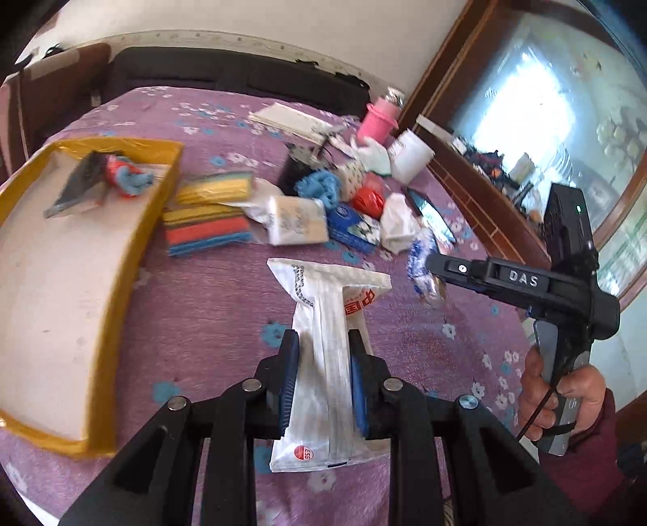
Question: From the camera's point of view, is the spot at (135, 402) or the spot at (429, 136) farther away? Answer in a sentence.
Answer: Ranking the spot at (429, 136) and the spot at (135, 402) by depth, the farther comes out as the spot at (429, 136).

Question: Camera-to-spot at (153, 105) range? Answer in a sentence.
Answer: The z-distance from the camera to the spot at (153, 105) is 14.6 in.

Question: Which is the closer of the two, the spot at (447, 158) or the spot at (210, 178)? Answer in a sentence.
Answer: Of the spot at (447, 158) and the spot at (210, 178), the lower depth value goes to the spot at (210, 178).

Question: Estimate how far from the lens the spot at (424, 78) is. Answer in a sentence.
Answer: The depth at the spot at (424, 78) is 48.0 in.

